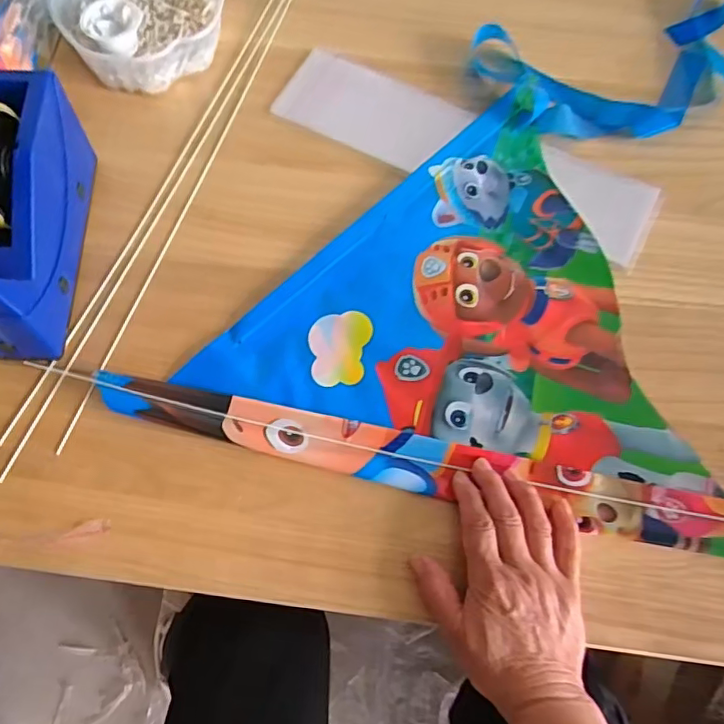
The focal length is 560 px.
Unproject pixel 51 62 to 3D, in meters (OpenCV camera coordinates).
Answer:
(-0.309, -0.295, 0.554)

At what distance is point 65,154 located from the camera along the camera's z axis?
438 mm

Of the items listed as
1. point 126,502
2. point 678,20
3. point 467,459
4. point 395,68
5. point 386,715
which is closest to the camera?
point 126,502

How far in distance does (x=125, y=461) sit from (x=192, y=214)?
227 millimetres

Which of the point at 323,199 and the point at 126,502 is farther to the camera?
the point at 323,199

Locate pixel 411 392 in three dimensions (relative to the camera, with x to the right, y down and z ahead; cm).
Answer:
(3.7, 2.6, 45.4)

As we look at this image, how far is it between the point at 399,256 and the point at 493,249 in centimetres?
8.4

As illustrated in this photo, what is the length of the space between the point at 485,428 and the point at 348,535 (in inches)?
5.40

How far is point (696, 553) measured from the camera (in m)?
0.418

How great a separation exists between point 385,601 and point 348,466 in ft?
0.319

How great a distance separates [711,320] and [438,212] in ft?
0.813

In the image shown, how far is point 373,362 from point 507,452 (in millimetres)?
124

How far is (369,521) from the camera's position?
401mm

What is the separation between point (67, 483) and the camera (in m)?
0.392

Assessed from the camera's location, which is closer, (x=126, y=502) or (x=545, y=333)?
(x=126, y=502)

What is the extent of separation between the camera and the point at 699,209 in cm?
56.1

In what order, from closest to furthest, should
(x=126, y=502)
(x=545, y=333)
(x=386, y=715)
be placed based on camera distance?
(x=126, y=502)
(x=545, y=333)
(x=386, y=715)

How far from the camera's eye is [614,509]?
0.430 meters

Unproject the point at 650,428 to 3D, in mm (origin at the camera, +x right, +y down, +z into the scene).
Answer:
(220, 54, 463)

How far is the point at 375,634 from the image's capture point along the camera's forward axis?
0.818 m

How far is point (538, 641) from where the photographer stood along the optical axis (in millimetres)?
359

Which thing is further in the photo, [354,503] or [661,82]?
[661,82]

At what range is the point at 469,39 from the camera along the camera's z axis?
608mm
